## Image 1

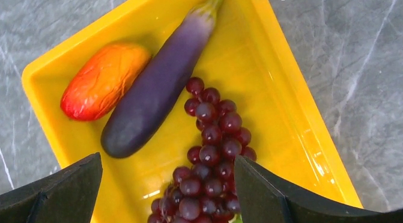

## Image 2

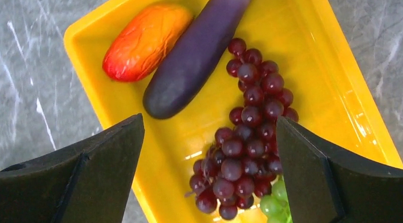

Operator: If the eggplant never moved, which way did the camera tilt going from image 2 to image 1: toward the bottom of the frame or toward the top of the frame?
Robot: Toward the top of the frame
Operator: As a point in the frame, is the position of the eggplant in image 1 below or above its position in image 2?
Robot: Below
